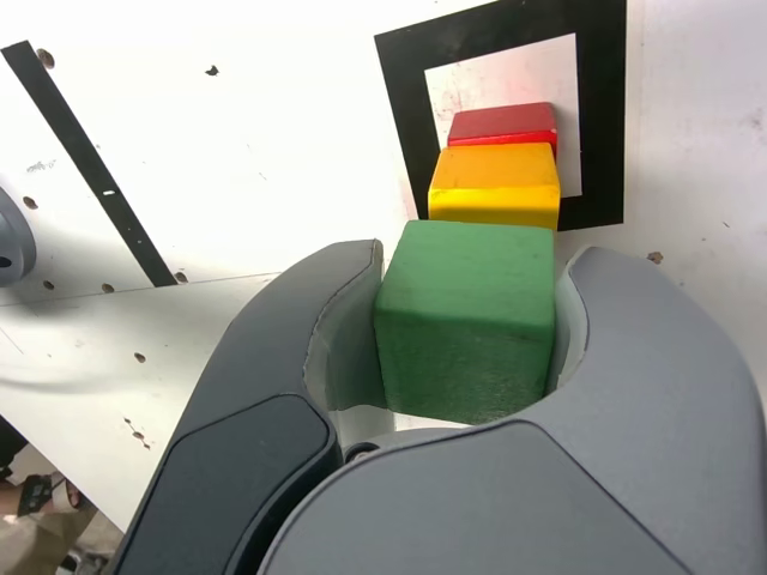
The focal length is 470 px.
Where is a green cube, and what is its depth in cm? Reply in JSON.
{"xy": [464, 302], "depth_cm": 10.5}
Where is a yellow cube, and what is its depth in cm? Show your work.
Position in the image: (483, 185)
Opposite edges: (434, 176), (558, 186)
Apparent span = √((558 - 434)² + (186 - 176)²) = 124 px
Physical span ≈ 4.0 cm
Distance = focal length × physical span / apparent span = 470 × 4.0 / 124 = 15.2 cm
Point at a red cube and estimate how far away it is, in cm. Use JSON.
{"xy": [525, 122], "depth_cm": 18.1}
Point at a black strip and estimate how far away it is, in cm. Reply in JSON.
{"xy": [19, 54], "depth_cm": 23.6}
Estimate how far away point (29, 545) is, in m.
1.657
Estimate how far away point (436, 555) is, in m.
0.050
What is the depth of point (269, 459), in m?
0.067
